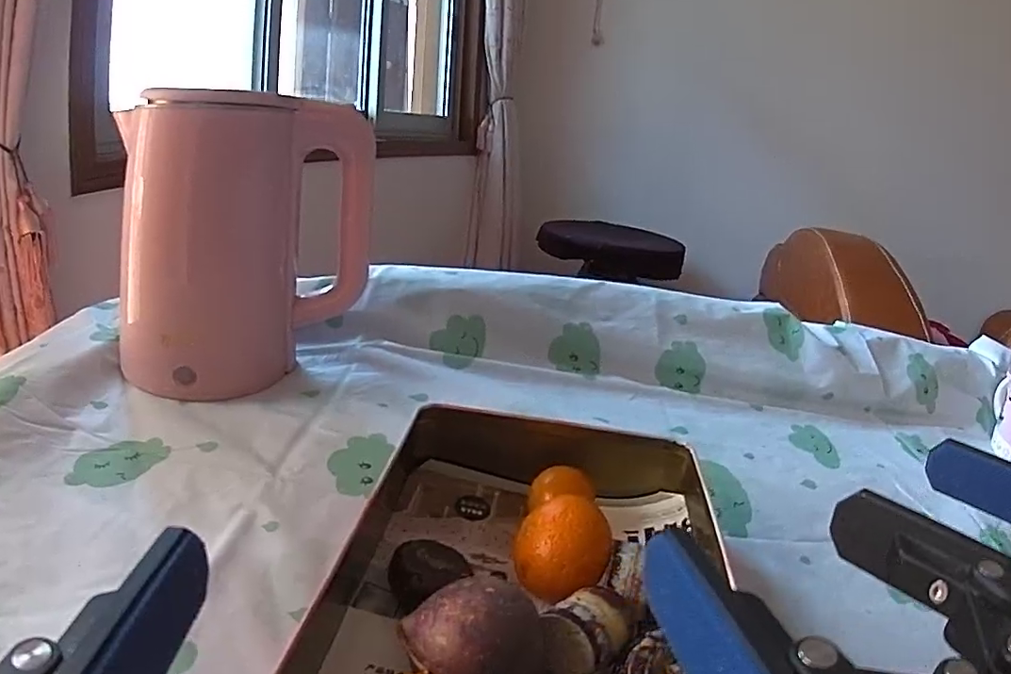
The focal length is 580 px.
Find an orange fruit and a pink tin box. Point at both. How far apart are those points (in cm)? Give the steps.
Orange fruit: at (562, 548), depth ~ 22.0 cm
Pink tin box: at (457, 480), depth ~ 31.1 cm
Offset in the image plane ~ 3.9 cm
Depth offset = 31.1 - 22.0 = 9.1 cm
Total distance = sqrt(offset in the image plane**2 + depth offset**2) = sqrt(3.9**2 + 9.1**2) = 9.9 cm
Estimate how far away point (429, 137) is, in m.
2.064
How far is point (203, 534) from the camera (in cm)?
26.0
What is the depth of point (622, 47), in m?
2.165
